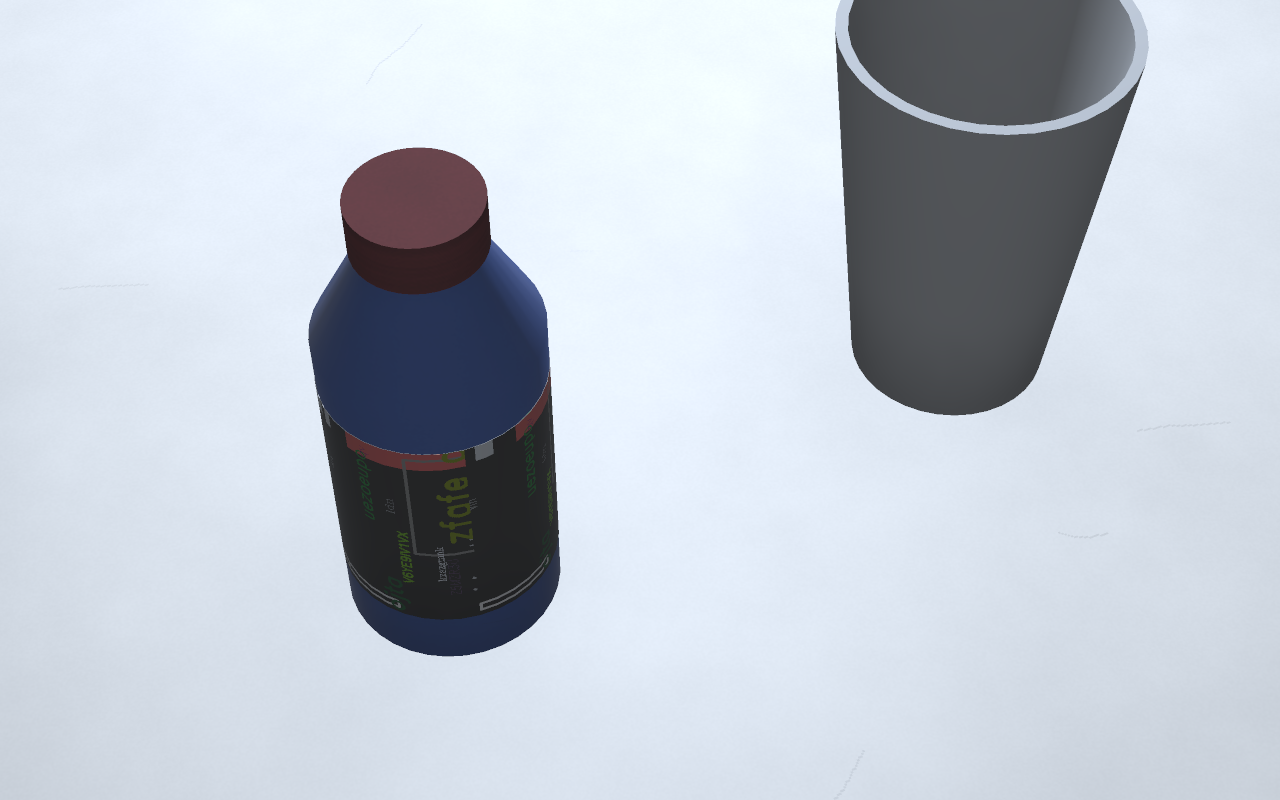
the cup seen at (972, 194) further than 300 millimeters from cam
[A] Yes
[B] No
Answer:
[A] Yes
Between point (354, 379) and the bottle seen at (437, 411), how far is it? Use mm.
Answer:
19 millimeters
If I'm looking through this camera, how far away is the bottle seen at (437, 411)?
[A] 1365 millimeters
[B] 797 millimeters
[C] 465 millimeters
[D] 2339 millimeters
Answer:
[C] 465 millimeters
